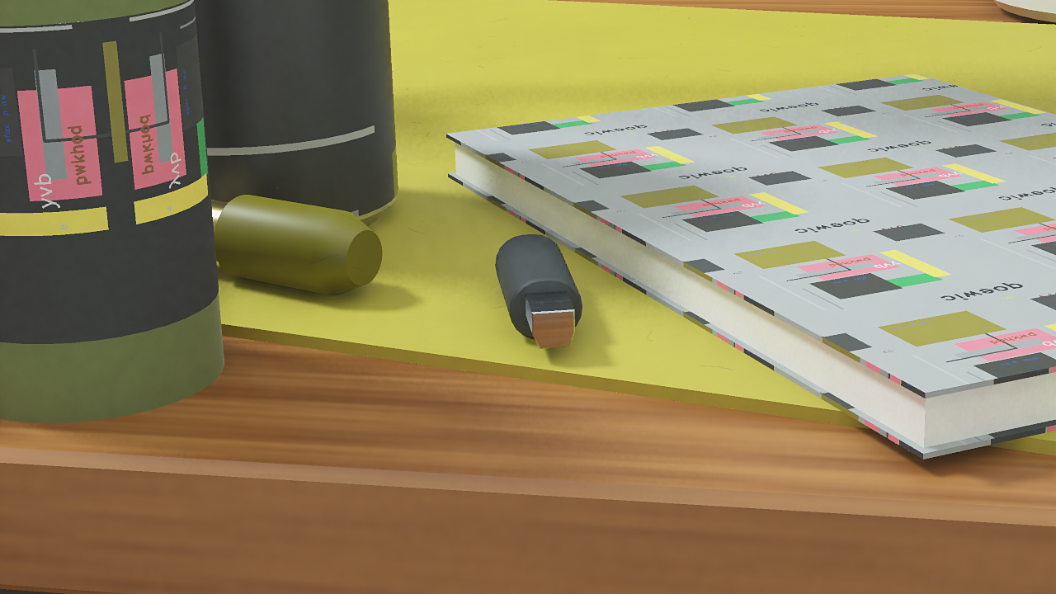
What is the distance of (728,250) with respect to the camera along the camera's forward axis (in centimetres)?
38.1

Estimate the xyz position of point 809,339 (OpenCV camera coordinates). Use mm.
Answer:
(50, 8, 337)

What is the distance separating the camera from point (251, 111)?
0.419 m

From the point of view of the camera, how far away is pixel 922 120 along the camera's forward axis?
1.588 feet

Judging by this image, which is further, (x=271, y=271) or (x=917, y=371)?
(x=271, y=271)

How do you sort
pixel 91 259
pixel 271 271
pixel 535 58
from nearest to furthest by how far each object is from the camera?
pixel 91 259 → pixel 271 271 → pixel 535 58

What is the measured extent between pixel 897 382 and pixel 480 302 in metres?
0.108

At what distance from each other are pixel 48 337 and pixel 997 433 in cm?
16.4

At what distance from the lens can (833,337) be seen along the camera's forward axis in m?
0.329

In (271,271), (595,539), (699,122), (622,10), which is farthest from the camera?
(622,10)

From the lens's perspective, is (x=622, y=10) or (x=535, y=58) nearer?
(x=535, y=58)

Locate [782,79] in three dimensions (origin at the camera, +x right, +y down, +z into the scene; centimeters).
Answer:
(7.9, -6.8, 59.5)

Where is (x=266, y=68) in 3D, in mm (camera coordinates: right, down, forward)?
(-57, -50, 416)

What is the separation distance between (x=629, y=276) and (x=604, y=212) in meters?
0.018

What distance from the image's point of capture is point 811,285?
0.358 metres

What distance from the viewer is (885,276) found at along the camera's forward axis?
1.185ft

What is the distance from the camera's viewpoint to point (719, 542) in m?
0.305

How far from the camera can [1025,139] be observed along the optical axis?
46.1cm

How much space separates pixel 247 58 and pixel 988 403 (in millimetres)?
185

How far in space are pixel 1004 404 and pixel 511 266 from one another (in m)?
0.107

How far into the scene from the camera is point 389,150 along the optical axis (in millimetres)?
448

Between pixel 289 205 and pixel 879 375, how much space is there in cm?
14.0
